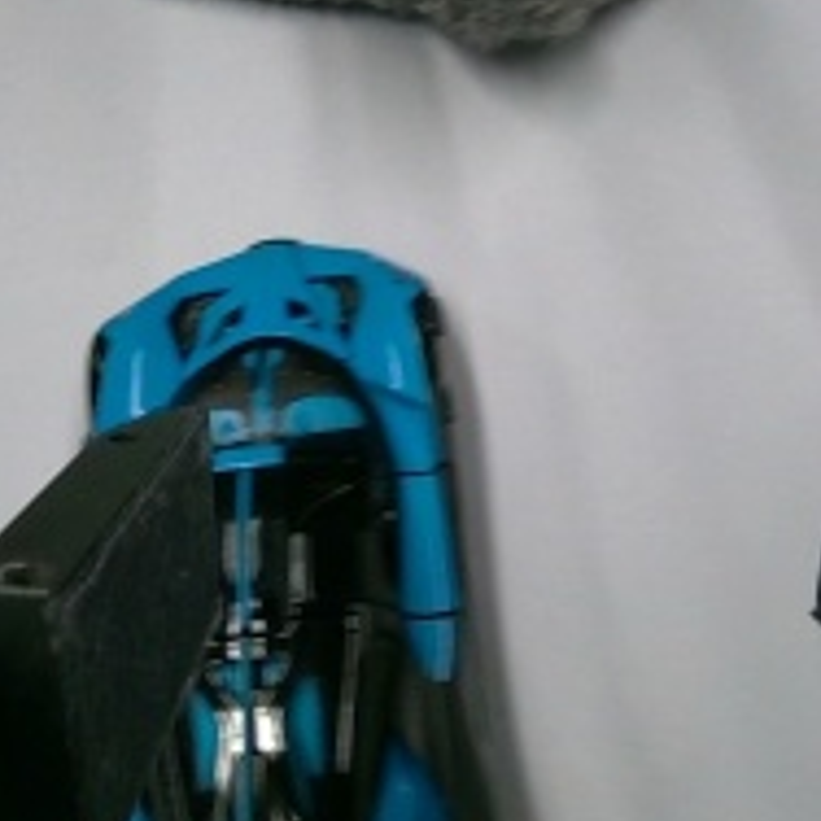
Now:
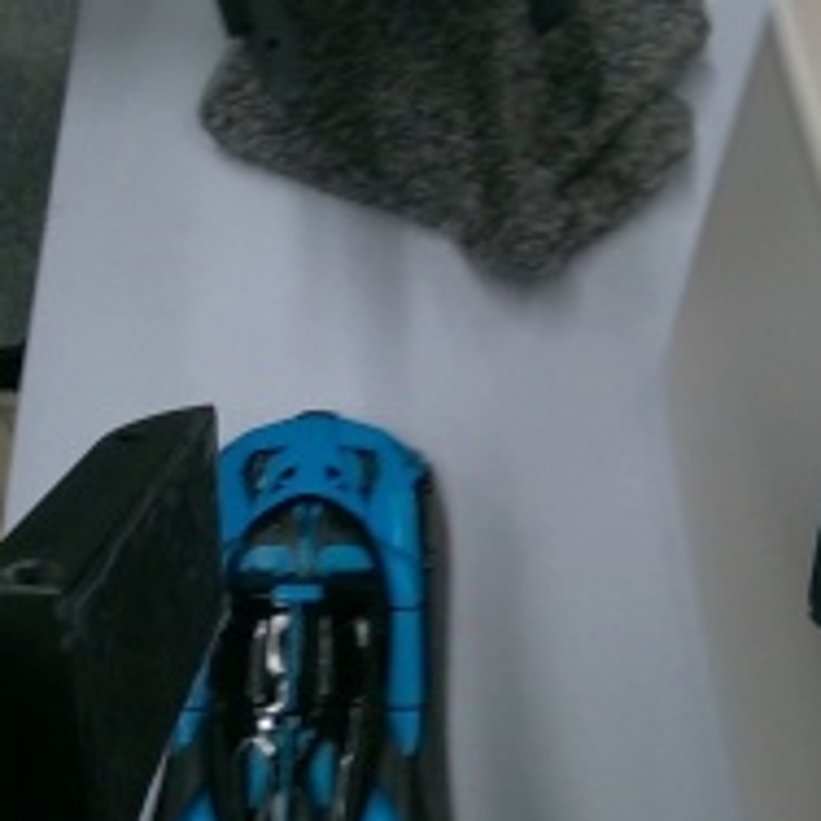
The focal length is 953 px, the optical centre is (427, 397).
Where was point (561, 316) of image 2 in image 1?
[593, 103]
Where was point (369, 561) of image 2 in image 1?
[358, 415]
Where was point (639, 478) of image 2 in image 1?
[732, 282]
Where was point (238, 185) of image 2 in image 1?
[156, 12]
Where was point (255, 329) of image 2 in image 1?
[188, 170]
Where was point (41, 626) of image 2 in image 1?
on the gripper
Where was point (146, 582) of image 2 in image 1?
on the gripper
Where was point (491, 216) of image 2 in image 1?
out of view
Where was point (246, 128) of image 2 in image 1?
out of view
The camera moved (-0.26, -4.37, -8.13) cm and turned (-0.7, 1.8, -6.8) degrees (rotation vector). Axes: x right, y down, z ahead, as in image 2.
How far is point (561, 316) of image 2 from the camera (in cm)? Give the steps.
In image 1: (593, 103)
Lens distortion: small
Without the rotation = (593, 103) rotated by (0.7, -1.8, 6.8) degrees = (597, 112)
Shift in y = 112 - 316 = -204 px
Pixels from centre = 112 - 397 = -285 px
Depth = (focal length * move down - pixels from centre * move ahead) / shift = (953 * (-4.37) - (-285) * (-8.13)) / (-204) = (-4164.61 - 2317.05) / (-204) = -6481.66 / (-204) = 31.8 cm
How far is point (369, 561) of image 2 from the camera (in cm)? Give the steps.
In image 1: (358, 415)
Lens distortion: small
Without the rotation = (358, 415) rotated by (0.7, -1.8, 6.8) degrees = (327, 393)
Shift in y = 393 - 561 = -168 px
Pixels from centre = 393 - 397 = -4 px
Depth = (focal length * move down - pixels from centre * move ahead) / shift = (953 * (-4.37) - (-4) * (-8.13)) / (-168) = (-4164.61 - 32.52) / (-168) = -4197.13 / (-168) = 25.0 cm
